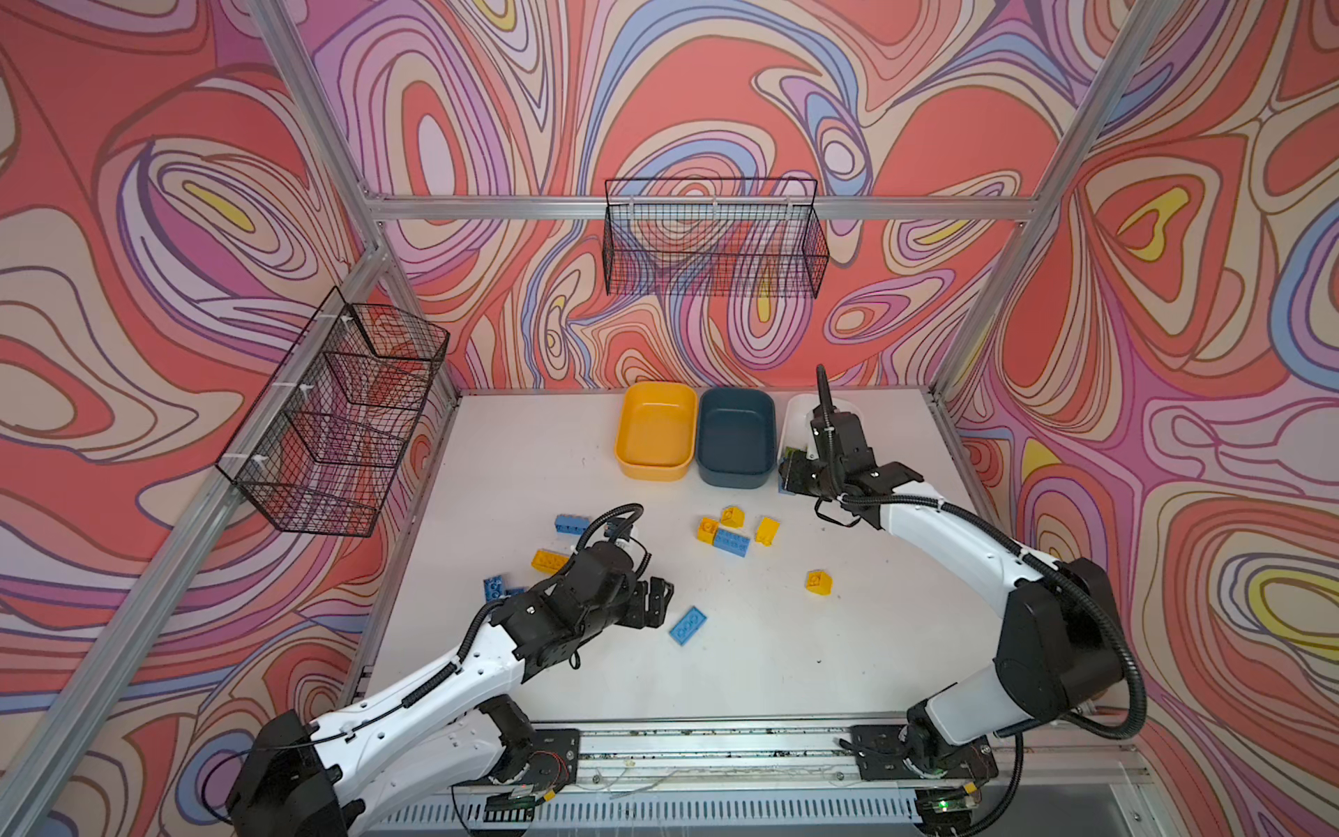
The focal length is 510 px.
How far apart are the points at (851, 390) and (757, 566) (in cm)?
56.1
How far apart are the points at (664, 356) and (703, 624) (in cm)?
62.5
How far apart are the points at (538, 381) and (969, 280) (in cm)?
99.6
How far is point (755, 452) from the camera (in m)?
1.111
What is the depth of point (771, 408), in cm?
112.2
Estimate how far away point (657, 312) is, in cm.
113.2
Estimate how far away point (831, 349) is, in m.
1.209
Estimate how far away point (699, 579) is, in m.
0.936
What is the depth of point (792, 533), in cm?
100.1
